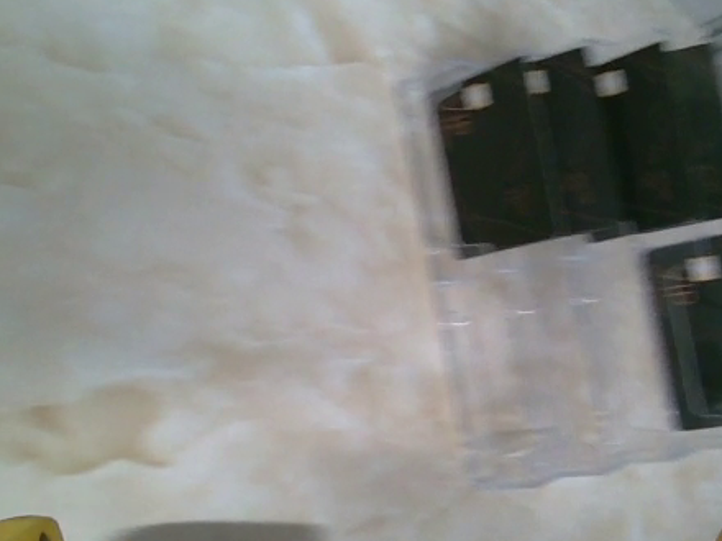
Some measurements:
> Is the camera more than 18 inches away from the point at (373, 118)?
No.
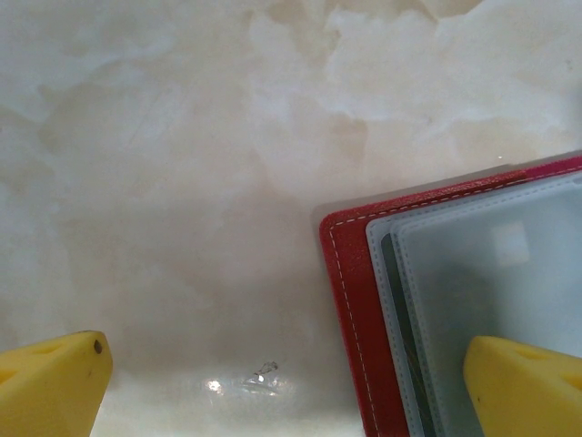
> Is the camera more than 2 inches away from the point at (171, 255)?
Yes.
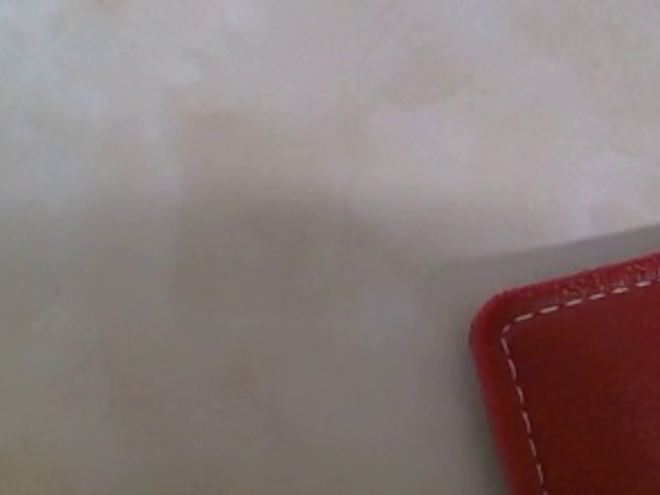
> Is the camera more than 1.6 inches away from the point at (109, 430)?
Yes.
